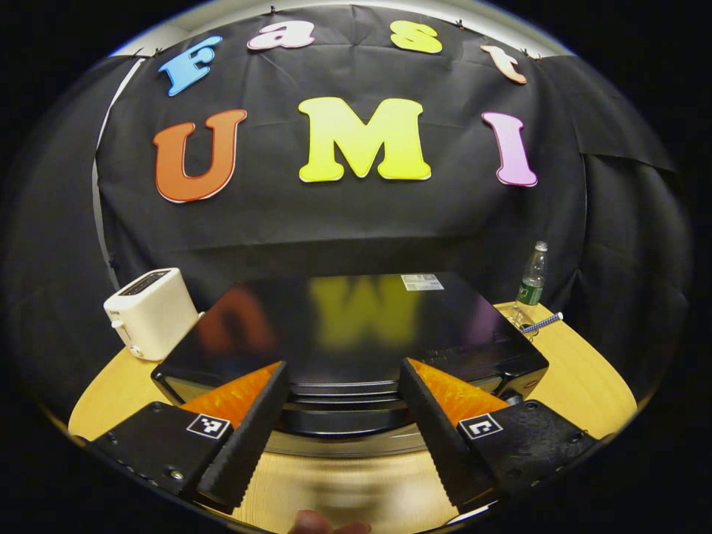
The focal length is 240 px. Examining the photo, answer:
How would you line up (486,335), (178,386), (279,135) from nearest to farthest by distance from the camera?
(178,386), (486,335), (279,135)

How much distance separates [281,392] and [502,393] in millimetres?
166

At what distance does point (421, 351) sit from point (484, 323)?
7.7cm

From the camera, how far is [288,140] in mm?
528

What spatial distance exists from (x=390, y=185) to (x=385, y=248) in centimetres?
19.4

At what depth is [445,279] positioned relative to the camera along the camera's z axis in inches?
11.48

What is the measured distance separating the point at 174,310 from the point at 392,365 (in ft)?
1.62

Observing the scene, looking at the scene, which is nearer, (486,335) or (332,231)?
(486,335)

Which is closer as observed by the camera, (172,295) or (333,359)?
(333,359)

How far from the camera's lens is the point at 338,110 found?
1.701ft

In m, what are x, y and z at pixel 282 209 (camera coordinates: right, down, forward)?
(-0.188, -0.170, 0.576)

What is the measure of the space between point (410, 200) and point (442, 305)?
1.456ft

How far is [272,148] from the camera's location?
0.53m

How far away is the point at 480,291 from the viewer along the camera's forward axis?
0.67 m

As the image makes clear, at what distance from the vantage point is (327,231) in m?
0.60

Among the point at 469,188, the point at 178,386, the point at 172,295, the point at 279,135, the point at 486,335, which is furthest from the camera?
the point at 469,188

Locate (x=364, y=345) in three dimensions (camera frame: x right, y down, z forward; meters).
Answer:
(0.007, 0.071, 0.177)

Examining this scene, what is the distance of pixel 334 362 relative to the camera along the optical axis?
0.16 metres

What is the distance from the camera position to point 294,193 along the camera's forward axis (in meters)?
0.57

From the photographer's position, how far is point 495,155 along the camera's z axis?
55.5cm

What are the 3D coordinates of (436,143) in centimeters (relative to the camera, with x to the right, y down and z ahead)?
(22.8, -39.5, 55.6)

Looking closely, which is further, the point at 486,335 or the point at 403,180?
the point at 403,180

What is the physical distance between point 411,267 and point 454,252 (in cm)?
13.8
